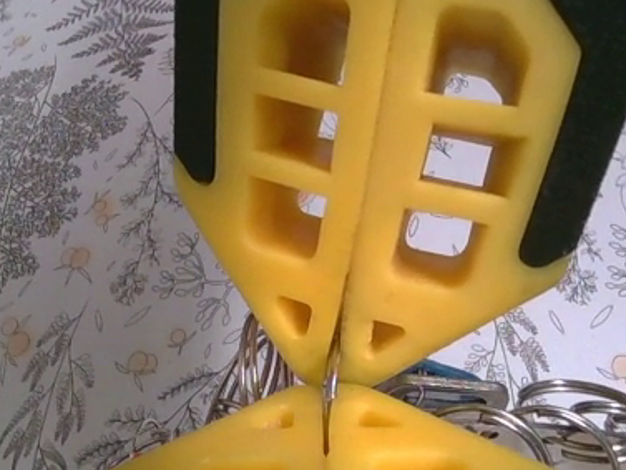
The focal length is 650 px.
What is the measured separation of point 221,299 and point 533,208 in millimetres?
237

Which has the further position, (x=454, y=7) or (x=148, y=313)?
(x=148, y=313)

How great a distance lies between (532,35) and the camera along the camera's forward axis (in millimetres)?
66

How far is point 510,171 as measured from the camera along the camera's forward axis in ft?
0.246

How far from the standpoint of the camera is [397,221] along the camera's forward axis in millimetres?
81

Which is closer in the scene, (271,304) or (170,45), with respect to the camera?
(271,304)

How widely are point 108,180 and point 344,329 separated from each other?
28.1cm

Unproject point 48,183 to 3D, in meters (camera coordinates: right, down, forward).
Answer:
(-0.143, -0.028, 0.349)

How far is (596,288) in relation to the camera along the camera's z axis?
0.278 meters

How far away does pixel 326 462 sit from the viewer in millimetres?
71

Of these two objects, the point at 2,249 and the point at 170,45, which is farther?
the point at 170,45

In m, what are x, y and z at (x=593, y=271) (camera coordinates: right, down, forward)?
(0.121, 0.016, 0.281)

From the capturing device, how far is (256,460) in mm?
73

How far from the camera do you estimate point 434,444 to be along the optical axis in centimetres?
7.5

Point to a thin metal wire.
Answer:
[334, 387]

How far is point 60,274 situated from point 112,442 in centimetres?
9.0

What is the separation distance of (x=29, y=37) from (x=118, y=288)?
0.210 m

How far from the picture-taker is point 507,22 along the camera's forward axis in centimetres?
6.7
